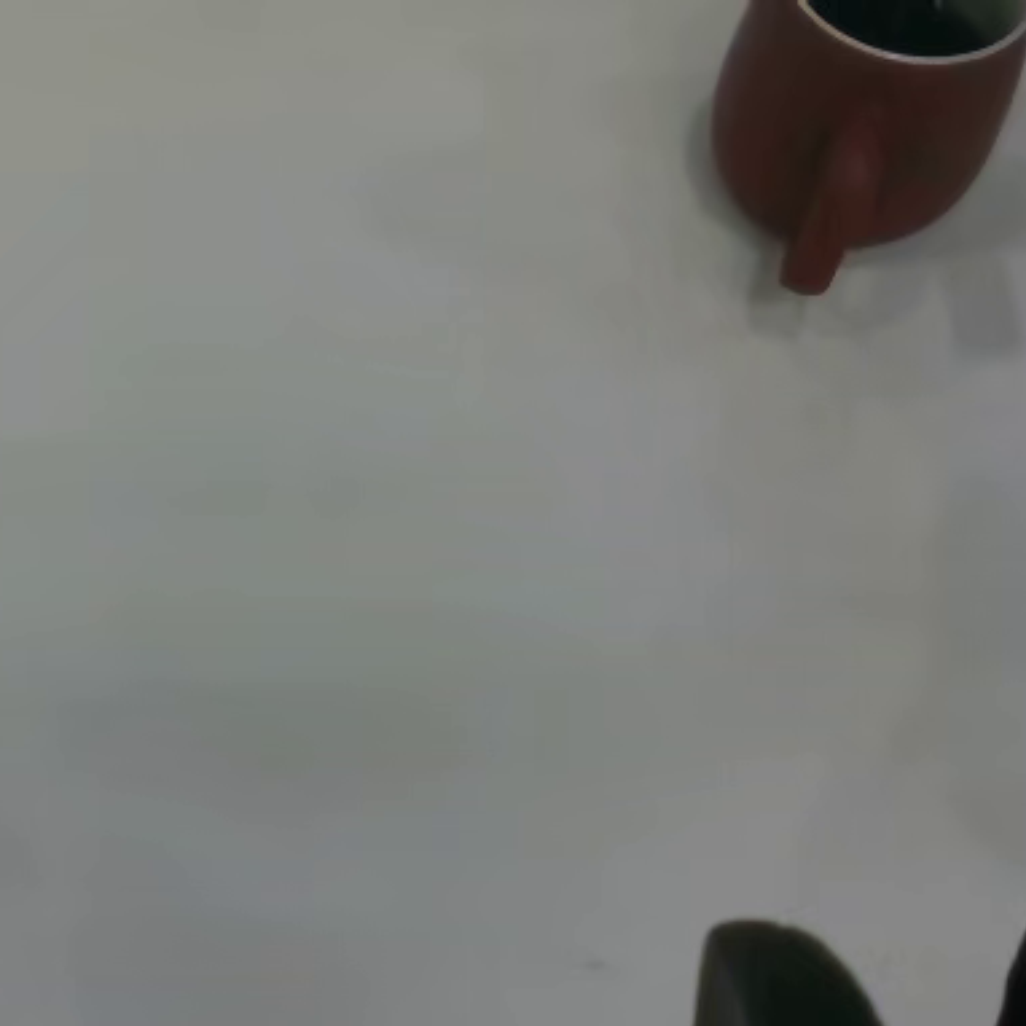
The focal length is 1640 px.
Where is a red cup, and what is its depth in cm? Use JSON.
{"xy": [866, 122], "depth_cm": 51.3}
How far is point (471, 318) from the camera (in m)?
0.57
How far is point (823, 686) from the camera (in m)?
0.51
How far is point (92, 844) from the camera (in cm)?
49.0
